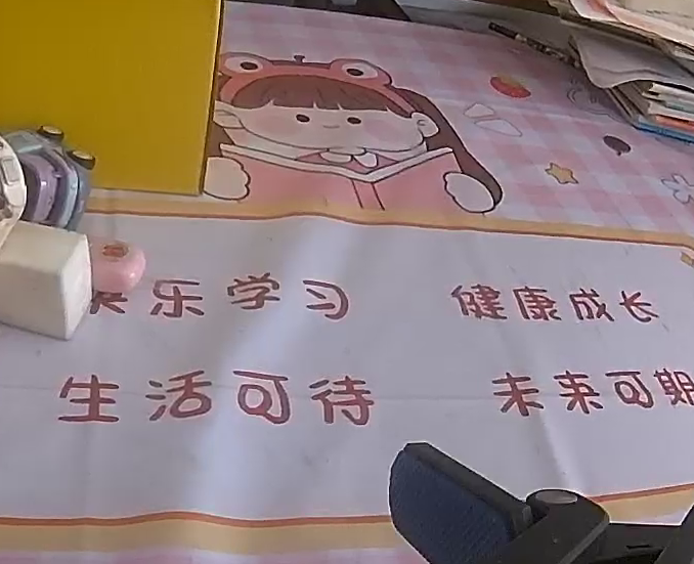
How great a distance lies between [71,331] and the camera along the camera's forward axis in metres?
0.32

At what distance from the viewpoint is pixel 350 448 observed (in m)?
0.31

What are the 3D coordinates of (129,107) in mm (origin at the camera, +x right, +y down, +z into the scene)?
(-111, -91, 377)

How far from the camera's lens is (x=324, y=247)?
0.41 metres

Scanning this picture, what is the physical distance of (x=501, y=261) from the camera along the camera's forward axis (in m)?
0.44

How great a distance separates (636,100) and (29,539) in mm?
614

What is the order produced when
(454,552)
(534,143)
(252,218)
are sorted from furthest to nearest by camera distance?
(534,143) > (252,218) > (454,552)

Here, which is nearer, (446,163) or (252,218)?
(252,218)

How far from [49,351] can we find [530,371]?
0.23 metres

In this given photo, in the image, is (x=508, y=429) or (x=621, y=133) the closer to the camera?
(x=508, y=429)

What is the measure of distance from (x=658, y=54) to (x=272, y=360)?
490mm

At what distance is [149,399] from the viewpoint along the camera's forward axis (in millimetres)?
306

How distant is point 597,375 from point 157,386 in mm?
225

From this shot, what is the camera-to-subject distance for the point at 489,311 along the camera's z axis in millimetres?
405

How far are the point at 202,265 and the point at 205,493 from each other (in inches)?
5.33

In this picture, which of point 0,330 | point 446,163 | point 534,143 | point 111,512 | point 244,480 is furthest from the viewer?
point 534,143

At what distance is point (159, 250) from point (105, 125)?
0.07 meters

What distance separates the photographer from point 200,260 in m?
0.38

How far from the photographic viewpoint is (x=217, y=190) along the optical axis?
431 mm

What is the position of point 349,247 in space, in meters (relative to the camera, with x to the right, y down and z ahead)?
(0.002, -0.019, 0.418)

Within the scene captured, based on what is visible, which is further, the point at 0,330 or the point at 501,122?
the point at 501,122

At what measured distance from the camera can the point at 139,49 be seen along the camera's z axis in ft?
1.17

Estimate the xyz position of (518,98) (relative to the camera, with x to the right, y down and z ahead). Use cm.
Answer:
(15.2, -15.3, 63.4)
